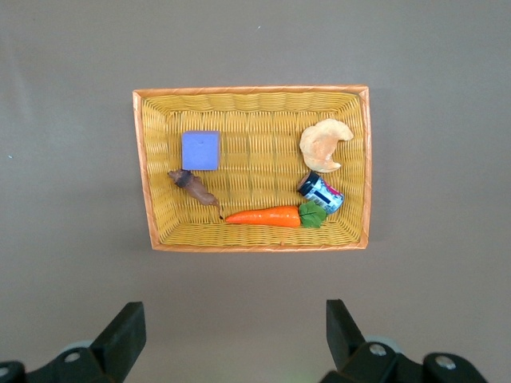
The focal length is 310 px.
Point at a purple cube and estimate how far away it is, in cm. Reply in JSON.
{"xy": [201, 145], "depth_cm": 52.3}
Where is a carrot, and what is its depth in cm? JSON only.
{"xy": [281, 215], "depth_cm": 56.9}
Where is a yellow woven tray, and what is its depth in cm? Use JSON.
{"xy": [261, 121], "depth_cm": 56.5}
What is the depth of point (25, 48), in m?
0.560
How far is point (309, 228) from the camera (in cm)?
57.6
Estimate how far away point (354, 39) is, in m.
0.542
